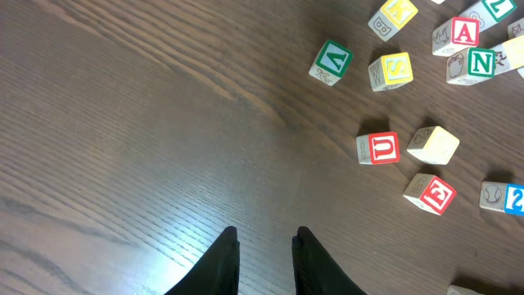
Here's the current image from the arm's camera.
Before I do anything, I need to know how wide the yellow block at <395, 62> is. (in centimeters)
around 2.8 centimeters

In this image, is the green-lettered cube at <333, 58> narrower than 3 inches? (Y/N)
Y

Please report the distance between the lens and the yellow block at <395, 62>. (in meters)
around 0.266 meters

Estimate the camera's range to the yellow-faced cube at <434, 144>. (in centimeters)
around 26.5 centimeters

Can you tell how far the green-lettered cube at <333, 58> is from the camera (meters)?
around 0.263 meters

